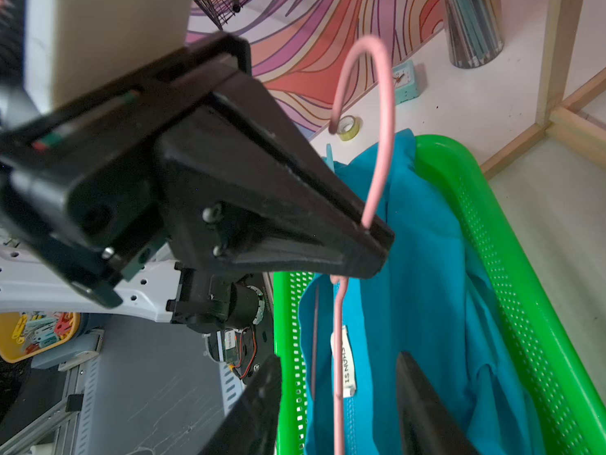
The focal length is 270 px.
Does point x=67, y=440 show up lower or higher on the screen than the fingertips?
Lower

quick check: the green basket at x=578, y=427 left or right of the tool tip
Right

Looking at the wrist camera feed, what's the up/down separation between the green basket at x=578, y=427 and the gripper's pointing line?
12.5 cm down

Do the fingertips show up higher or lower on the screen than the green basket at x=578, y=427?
Higher

